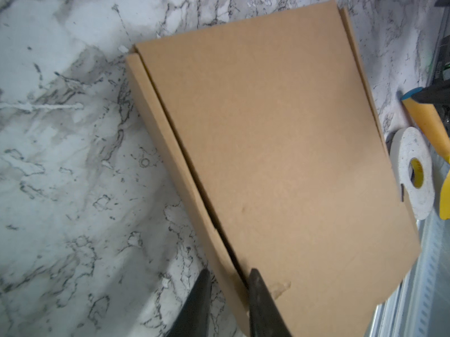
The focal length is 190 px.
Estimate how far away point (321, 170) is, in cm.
12.1
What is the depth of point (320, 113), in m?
0.12
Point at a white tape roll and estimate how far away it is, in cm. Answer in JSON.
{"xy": [409, 151], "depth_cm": 25.9}
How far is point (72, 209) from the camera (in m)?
0.11
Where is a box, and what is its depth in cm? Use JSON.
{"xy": [252, 94], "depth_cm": 10.2}
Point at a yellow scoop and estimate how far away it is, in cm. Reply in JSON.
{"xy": [422, 113], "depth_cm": 26.6}
